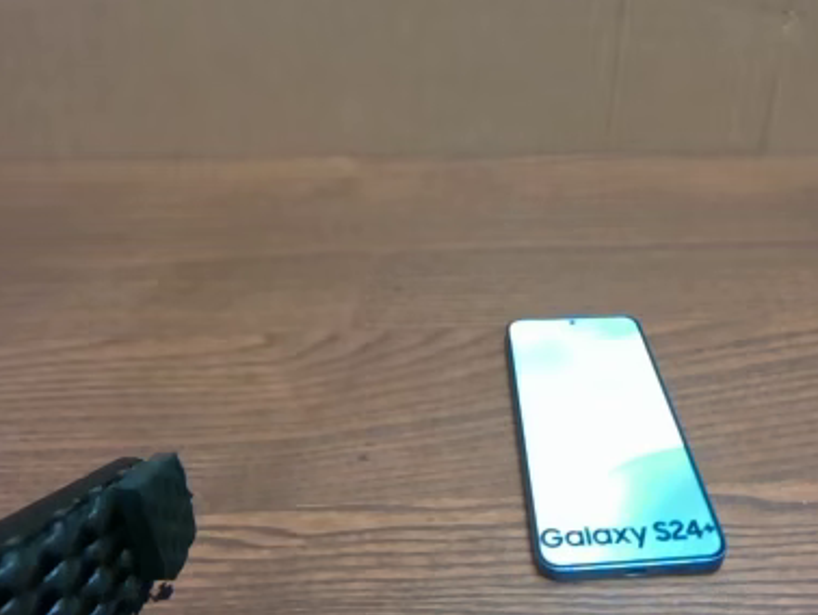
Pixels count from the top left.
- How broad is the phone near 622,514 (cm)?
- 7.6 cm
